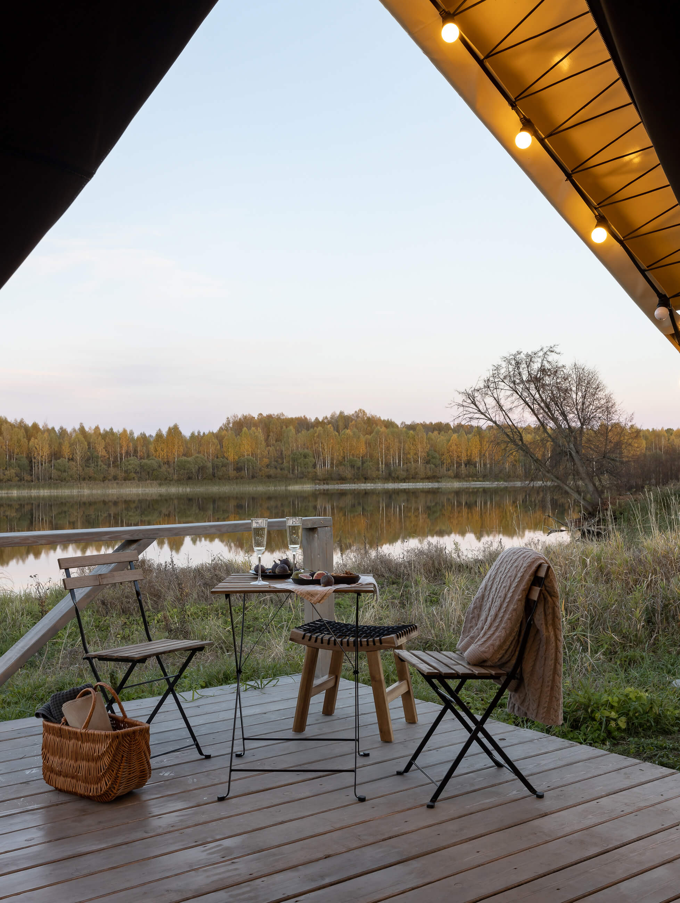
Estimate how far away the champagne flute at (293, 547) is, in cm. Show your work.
Edge pixels: (293, 517), (293, 573)
Real size ≈ 26.7 cm
Size in pixels = 573 - 517 = 56 px
Focal length ≈ 660 px
Depth = focal length × real size / size in pixels = 660 × 26.7 / 56 = 314.7 cm
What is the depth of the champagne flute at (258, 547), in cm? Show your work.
Edge pixels: (259, 518), (258, 584)
Real size ≈ 30.6 cm
Size in pixels = √((259 - 258)² + (584 - 518)²) = 66 px
Depth = focal length × real size / size in pixels = 660 × 30.6 / 66 = 306.0 cm
